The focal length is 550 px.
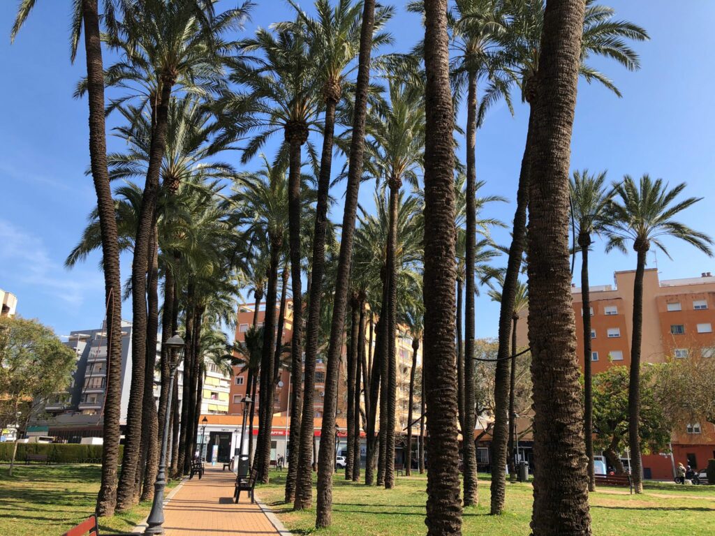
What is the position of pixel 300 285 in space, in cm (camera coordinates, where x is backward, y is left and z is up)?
(-2025, 208, -65)

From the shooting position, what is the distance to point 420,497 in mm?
19875

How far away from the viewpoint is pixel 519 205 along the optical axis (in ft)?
52.7

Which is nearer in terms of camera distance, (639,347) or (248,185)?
(248,185)

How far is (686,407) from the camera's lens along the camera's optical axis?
35.9 m

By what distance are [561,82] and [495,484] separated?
465 inches

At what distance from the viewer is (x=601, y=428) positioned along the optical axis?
41.9 m

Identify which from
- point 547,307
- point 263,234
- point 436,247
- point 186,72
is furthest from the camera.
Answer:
point 263,234

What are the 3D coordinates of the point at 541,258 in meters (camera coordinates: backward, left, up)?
(-6.28, -2.08, 0.11)

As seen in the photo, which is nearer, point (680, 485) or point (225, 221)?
point (225, 221)

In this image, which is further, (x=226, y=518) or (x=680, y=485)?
(x=680, y=485)

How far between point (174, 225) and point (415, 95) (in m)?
11.2

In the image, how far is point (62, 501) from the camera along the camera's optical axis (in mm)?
16984

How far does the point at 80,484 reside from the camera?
82.4 feet

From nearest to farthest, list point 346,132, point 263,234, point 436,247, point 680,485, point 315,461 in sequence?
point 436,247 < point 346,132 < point 263,234 < point 680,485 < point 315,461

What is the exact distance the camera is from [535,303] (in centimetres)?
618

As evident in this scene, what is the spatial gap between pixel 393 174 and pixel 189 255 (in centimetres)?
962

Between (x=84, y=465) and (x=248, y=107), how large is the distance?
42.1 meters

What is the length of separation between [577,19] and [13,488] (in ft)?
79.5

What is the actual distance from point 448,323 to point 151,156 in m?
12.5

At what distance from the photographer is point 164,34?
16.8 m

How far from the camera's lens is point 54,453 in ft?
170

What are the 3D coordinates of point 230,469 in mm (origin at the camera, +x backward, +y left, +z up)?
(-49781, 11444, -18091)
